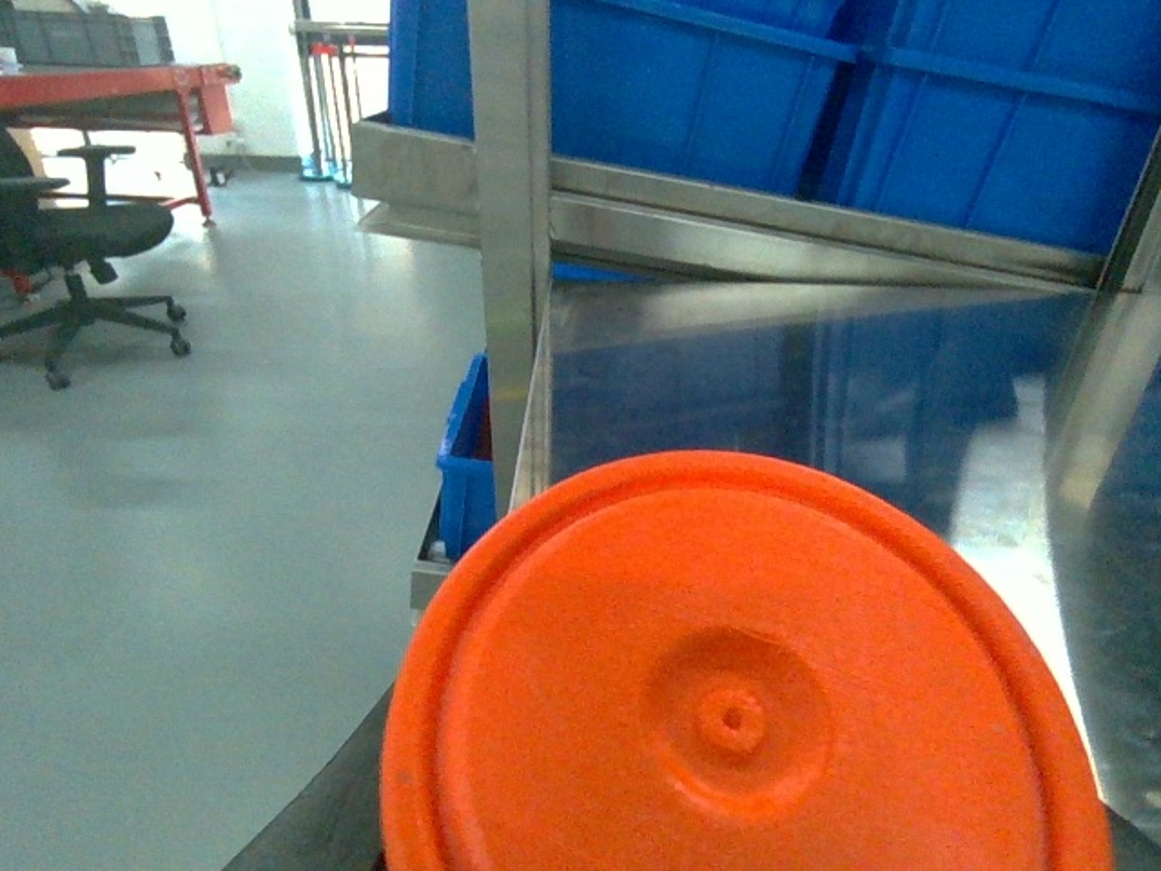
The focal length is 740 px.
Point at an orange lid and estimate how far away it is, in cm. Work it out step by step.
Pixel: (708, 661)
Opposite edges: (405, 661), (1042, 661)
Apparent size = 1042 − 405 = 637 px
Actual size ≈ 5.8 cm
Distance from the camera = focal length × actual size ÷ apparent size = 740 × 5.8 ÷ 637 = 6.7 cm
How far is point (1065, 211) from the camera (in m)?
0.762
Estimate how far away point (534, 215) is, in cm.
67.7
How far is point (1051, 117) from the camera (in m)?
0.713
